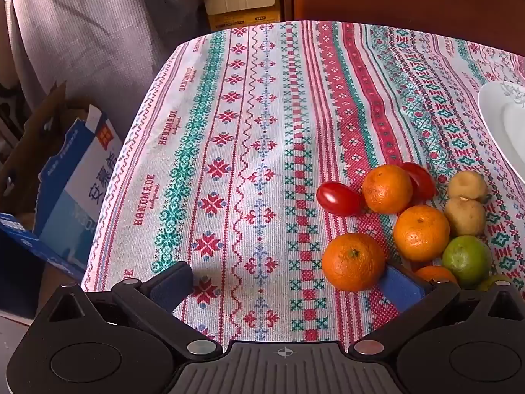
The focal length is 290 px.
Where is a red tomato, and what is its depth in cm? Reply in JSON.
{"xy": [333, 196], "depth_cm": 16.8}
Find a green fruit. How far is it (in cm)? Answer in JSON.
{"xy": [467, 256], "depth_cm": 12.8}
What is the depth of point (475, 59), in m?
0.29
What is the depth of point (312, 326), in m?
0.14
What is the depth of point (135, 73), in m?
0.40
